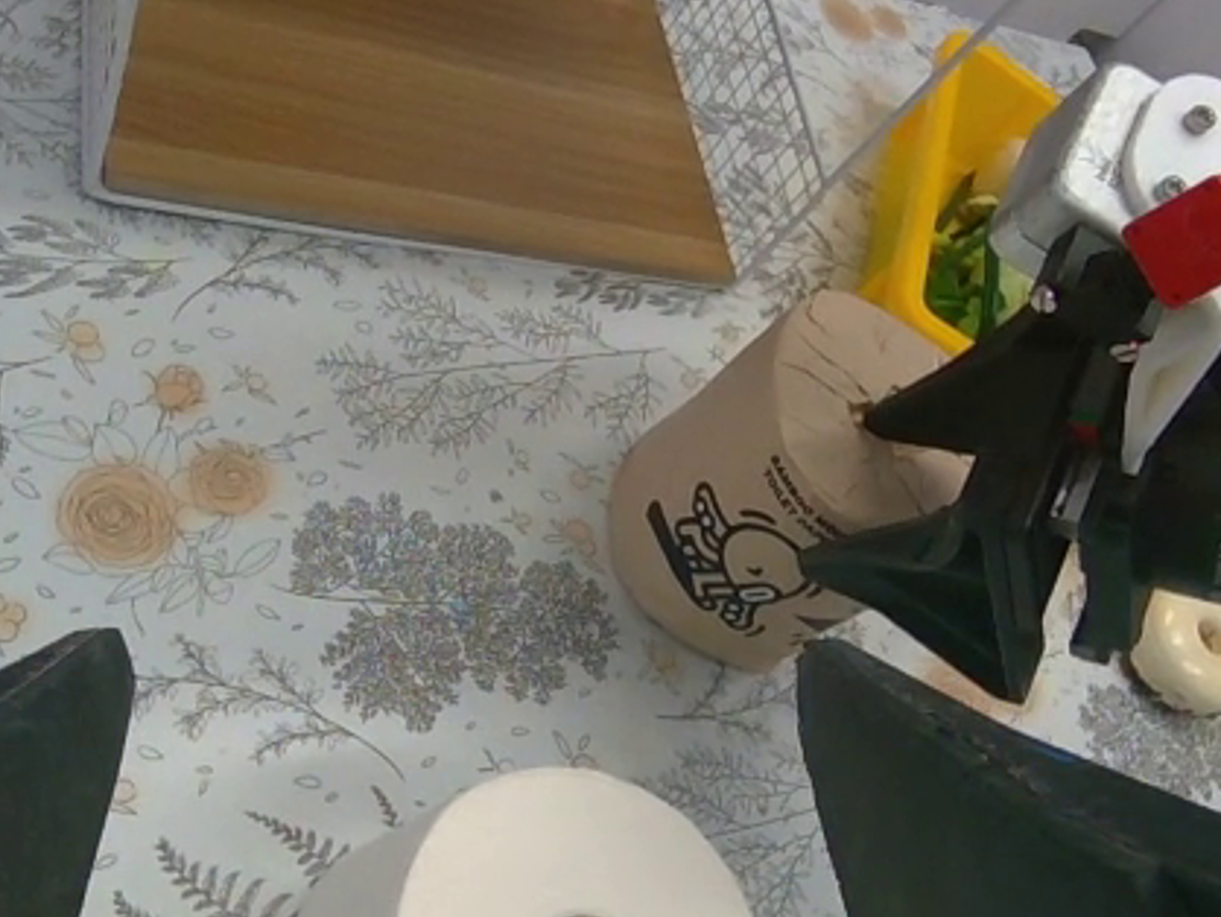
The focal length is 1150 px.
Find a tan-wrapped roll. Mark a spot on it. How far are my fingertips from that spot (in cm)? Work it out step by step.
Where the fingertips would meet: at (460, 663), depth ≈ 14.9 cm
Tan-wrapped roll: at (758, 471), depth ≈ 38.6 cm
Forward = object depth − fingertip depth = 38.6 − 14.9 = 23.7 cm
Right of the fingertips ≈ 9.8 cm
Down from the fingertips ≈ -3.6 cm
Distance = √(forward² + right² + down²) = √(23.7² + 9.8² + (-3.6)²) = 25.9 cm
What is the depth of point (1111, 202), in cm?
22.3
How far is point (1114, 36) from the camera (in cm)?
86.5
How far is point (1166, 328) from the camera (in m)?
0.24
